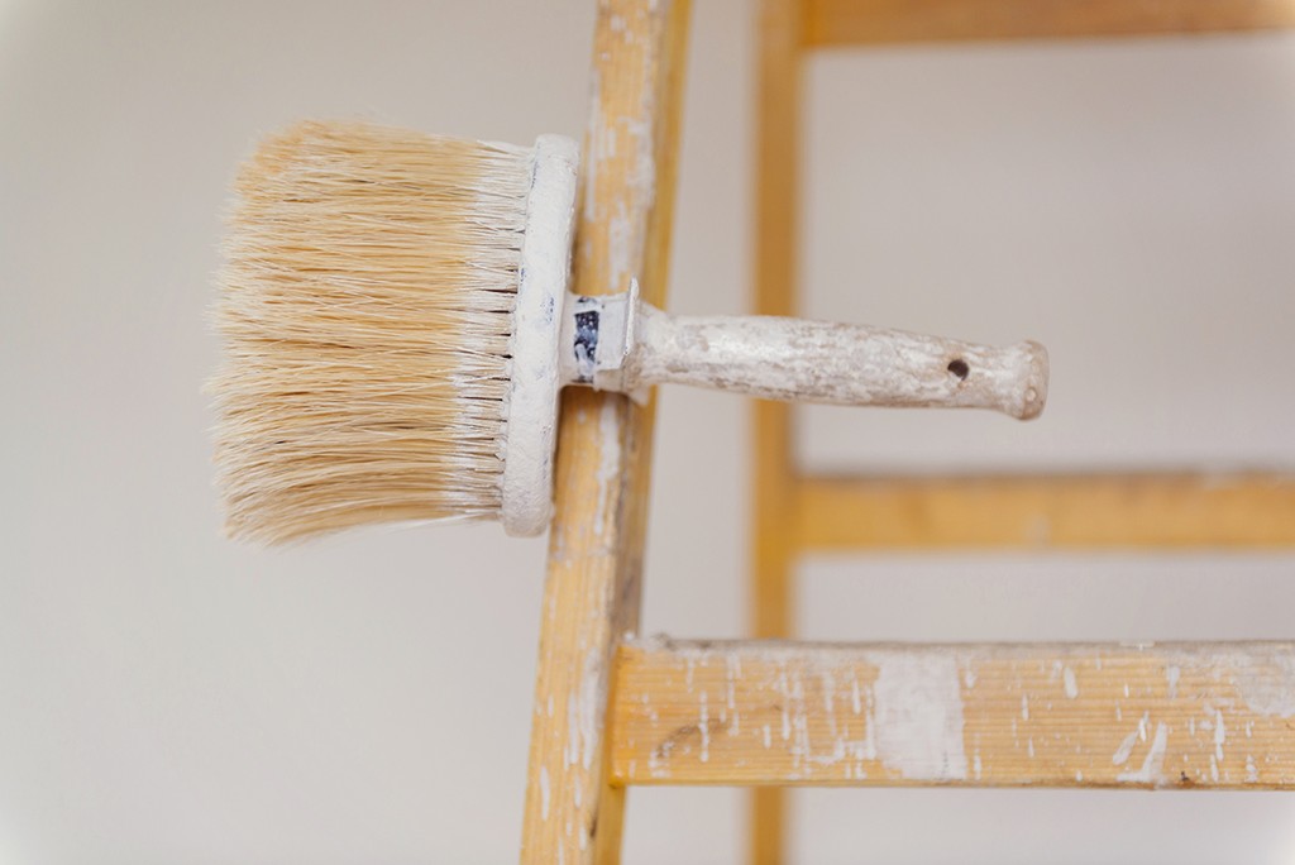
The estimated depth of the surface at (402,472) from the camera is 0.58 m.
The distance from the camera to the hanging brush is 0.56 m.
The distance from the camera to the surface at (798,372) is 0.57 m.
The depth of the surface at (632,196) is 0.60 m.
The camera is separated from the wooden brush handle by 0.57 m.
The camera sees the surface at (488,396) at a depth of 0.56 m.
